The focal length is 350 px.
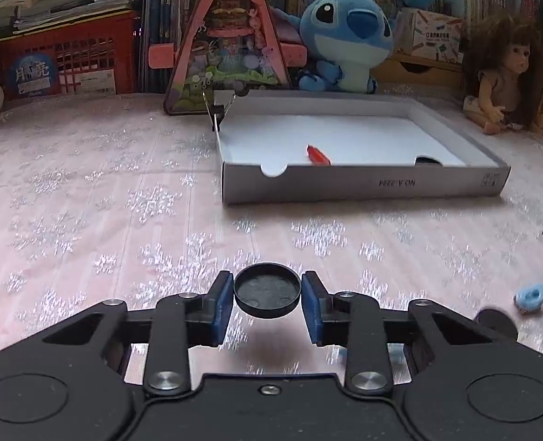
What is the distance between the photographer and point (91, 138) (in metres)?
0.36

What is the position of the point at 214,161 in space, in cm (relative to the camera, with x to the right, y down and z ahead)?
(-5.5, -5.6, 32.8)

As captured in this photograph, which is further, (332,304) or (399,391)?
(332,304)

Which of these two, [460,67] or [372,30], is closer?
[372,30]

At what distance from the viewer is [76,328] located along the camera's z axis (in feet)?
0.27

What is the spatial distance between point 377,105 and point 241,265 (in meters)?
0.37

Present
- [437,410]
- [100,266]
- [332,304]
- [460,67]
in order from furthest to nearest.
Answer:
[460,67] > [100,266] > [332,304] > [437,410]

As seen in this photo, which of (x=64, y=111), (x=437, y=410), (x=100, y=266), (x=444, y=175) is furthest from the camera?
(x=64, y=111)

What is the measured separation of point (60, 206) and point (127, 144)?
4.84 inches

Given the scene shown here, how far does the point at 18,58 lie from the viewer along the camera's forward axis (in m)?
0.42

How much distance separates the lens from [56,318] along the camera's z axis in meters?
0.17

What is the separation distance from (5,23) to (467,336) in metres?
0.65

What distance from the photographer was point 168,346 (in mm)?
74

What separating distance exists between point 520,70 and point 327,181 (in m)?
0.53

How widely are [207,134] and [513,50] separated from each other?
0.56m

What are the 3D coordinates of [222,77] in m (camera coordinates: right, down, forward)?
(-0.067, -0.195, 0.444)

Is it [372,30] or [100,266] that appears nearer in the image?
[100,266]

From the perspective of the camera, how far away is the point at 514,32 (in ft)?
1.44

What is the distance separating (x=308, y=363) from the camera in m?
0.17

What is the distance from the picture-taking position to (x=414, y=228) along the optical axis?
0.26 metres

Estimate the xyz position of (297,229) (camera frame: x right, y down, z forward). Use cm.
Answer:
(1.9, 0.6, 25.4)

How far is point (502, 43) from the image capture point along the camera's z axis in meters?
0.46

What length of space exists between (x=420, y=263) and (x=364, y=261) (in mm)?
42
